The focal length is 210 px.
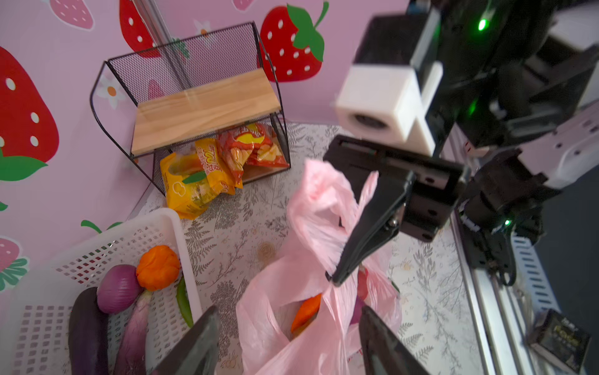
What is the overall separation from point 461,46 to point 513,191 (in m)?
0.294

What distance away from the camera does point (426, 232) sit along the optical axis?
16.6 cm

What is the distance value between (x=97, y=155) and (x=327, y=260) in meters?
0.552

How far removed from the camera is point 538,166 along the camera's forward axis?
0.946 feet

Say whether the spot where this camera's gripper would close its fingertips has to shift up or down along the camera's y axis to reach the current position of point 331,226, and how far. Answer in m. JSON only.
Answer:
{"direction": "up", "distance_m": 0.032}

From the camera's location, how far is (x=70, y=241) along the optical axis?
416mm

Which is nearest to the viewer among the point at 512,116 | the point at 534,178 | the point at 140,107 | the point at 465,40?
the point at 465,40

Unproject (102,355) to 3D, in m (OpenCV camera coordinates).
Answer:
(-0.302, 0.237, 0.334)

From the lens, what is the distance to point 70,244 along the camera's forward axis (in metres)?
0.416

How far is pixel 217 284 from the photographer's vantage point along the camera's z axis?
16.00 inches

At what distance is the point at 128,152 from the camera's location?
20.21 inches

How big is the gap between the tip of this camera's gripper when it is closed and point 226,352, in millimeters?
335

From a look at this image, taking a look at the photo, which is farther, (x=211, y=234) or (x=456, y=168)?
(x=211, y=234)

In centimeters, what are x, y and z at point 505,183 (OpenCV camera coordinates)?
(32.7, -1.9, 31.7)

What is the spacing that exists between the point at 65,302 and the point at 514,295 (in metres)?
0.778

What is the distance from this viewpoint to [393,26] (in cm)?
8.9

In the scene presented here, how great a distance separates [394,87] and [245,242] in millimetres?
408

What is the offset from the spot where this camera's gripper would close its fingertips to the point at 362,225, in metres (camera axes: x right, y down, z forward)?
(0.050, -0.033, 0.048)

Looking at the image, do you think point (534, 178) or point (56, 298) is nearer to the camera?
point (534, 178)

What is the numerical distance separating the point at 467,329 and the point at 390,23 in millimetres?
436

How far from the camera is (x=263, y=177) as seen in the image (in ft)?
1.742

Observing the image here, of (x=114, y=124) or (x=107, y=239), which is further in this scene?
(x=114, y=124)

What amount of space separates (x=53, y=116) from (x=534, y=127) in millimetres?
667

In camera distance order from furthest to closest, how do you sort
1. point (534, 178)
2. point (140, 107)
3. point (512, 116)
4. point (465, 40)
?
point (140, 107), point (534, 178), point (512, 116), point (465, 40)

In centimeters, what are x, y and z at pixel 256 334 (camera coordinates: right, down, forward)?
(-3.1, 11.6, 18.9)

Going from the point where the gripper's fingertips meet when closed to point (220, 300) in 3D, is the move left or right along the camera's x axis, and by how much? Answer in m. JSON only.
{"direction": "left", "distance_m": 0.129}

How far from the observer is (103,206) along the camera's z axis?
1.545ft
